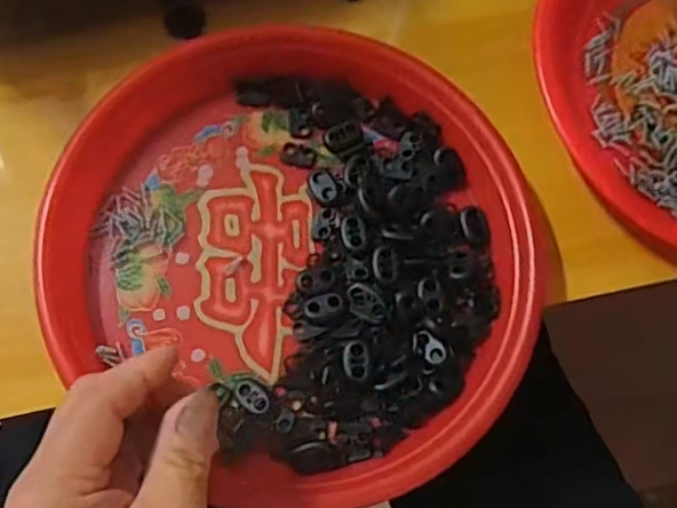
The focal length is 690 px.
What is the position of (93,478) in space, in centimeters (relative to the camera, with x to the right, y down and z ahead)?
(-7.9, 7.2, 21.2)

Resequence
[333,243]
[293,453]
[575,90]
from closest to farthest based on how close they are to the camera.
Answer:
[293,453], [333,243], [575,90]

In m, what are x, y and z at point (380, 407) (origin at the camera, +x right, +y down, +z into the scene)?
(0.020, 0.074, 0.331)

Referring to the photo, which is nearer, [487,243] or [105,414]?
[105,414]

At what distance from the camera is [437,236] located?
0.361 meters

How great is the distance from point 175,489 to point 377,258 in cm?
16.1

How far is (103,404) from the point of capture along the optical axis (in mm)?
223

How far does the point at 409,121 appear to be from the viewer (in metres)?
0.379

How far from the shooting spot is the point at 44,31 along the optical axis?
1.222ft

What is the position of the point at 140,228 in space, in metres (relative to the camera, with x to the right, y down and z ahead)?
(-0.102, -0.013, 0.346)

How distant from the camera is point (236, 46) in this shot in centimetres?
36.6

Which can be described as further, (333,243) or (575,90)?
(575,90)

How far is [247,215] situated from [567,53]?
201 millimetres

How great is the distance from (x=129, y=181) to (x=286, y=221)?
0.085m

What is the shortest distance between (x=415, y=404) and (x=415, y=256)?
73 mm

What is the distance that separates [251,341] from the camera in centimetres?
33.7

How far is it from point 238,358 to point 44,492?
0.139 m

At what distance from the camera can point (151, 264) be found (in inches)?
13.47

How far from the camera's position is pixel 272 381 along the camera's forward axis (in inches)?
13.12

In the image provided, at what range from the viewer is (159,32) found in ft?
1.280

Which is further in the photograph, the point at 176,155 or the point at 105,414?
the point at 176,155

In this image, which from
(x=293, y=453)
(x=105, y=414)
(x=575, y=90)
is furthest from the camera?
(x=575, y=90)

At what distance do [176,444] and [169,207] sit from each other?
5.94 inches
